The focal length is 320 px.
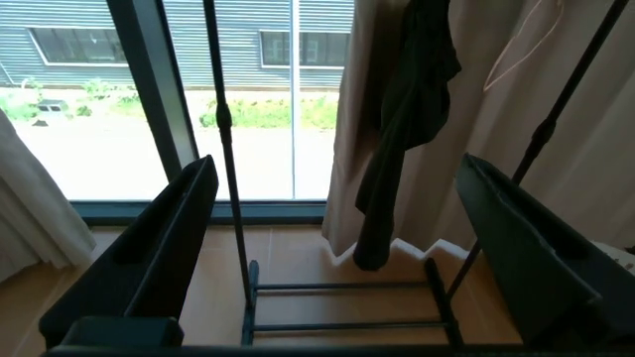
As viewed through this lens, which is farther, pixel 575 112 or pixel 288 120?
pixel 288 120

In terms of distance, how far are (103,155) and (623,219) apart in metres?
2.10

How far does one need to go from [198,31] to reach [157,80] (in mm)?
225

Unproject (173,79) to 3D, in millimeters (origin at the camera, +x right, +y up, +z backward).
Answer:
(-523, 371, -1189)

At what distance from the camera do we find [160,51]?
1.10 m

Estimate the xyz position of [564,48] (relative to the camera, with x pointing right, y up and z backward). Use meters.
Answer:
(0.609, 0.320, -0.772)

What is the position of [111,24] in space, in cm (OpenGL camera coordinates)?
(-66.1, 50.8, -104.1)

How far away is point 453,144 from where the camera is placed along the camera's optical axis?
1.01 meters

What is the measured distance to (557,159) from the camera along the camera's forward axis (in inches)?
39.44

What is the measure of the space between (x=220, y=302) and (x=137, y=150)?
73.7 cm

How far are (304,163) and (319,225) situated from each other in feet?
1.17

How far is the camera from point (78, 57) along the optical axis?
1123 mm

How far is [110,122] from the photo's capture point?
4.233 ft

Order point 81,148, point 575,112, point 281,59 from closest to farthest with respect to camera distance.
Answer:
1. point 575,112
2. point 281,59
3. point 81,148

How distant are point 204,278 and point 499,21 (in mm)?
1322

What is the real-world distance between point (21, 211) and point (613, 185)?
210.6 cm

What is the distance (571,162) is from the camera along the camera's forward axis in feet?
3.27

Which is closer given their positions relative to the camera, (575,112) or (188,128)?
(575,112)

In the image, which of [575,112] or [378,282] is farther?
[378,282]

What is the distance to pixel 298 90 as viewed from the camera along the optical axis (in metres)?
1.19

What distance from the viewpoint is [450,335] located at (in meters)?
1.18

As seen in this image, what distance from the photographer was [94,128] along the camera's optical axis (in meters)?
1.31

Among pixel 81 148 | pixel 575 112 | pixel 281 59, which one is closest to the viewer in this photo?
pixel 575 112
